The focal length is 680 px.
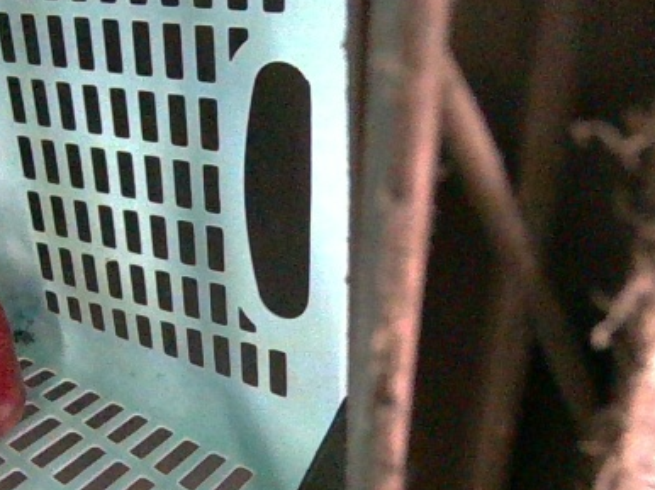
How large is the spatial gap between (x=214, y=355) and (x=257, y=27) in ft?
0.438

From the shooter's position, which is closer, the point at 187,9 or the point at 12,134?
the point at 187,9

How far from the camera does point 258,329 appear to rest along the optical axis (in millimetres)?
267

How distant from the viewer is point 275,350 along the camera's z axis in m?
0.265

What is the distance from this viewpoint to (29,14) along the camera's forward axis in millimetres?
271

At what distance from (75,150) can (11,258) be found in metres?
0.074

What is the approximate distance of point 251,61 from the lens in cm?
23.2

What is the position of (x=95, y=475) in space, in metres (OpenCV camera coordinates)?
(-0.095, 0.095, 0.274)

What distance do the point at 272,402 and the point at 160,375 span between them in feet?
0.203

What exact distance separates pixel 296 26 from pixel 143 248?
4.72 inches

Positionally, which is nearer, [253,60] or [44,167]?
[253,60]

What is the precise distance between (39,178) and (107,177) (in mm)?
42

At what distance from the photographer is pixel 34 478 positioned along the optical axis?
27.0cm

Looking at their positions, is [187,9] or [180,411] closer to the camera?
[187,9]

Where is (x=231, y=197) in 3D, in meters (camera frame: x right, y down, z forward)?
(-0.036, -0.018, 0.255)

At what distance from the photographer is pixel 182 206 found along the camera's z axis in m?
0.269

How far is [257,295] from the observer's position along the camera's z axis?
0.861 feet

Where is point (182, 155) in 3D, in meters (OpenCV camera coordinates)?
(-0.055, -0.034, 0.261)

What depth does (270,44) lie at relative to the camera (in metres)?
0.226

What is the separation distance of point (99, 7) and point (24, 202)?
0.105 meters

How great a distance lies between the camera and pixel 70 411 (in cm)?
30.6
